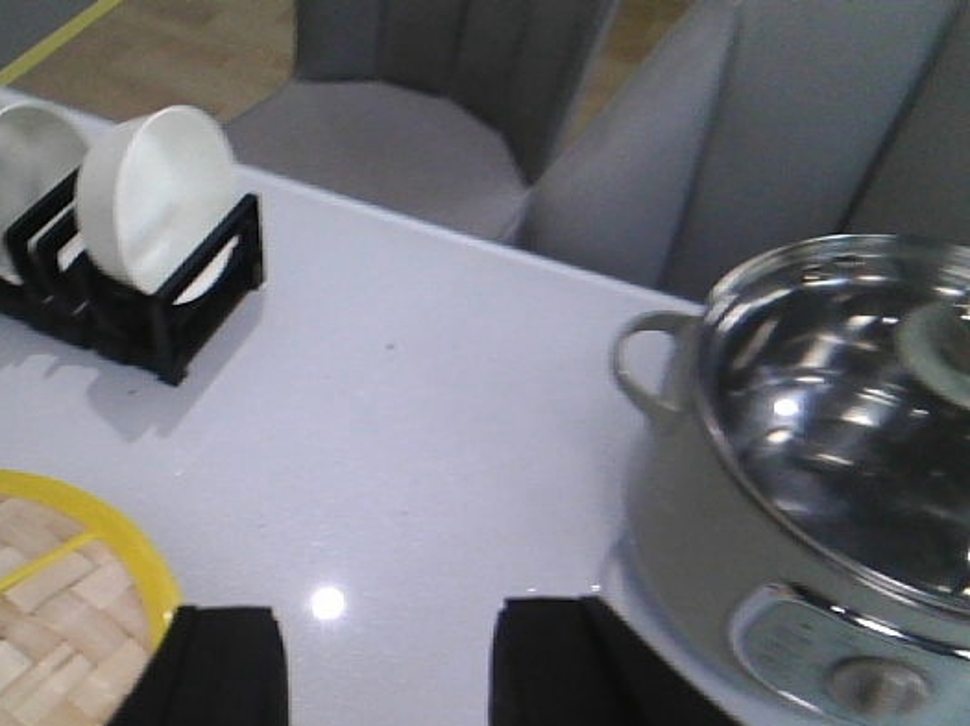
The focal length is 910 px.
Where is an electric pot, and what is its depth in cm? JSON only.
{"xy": [824, 614], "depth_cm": 39.8}
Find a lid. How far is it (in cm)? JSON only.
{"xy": [836, 337], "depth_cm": 46.1}
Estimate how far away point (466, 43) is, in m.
1.317
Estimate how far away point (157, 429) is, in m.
0.593
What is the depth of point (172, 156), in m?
0.579
